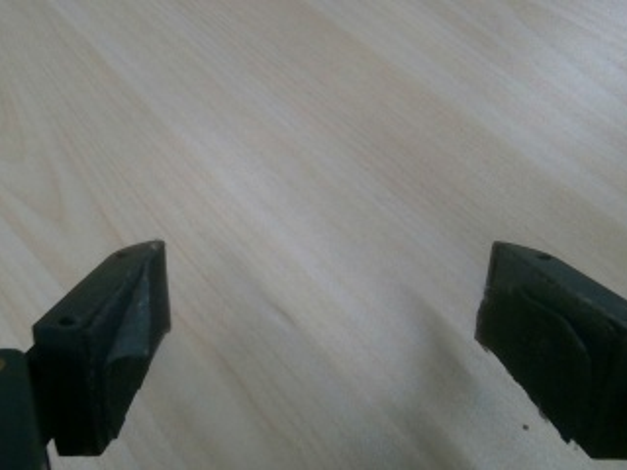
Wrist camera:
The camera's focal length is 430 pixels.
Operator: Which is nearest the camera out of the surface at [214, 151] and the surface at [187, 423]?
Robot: surface at [187, 423]
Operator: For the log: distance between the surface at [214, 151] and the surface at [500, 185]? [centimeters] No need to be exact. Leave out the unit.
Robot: 10
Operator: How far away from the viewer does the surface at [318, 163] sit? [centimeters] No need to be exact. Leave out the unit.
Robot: 15
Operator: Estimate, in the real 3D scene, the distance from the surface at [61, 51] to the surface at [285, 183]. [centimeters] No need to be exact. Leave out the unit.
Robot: 11
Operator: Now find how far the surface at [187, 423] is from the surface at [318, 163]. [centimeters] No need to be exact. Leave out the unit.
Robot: 9
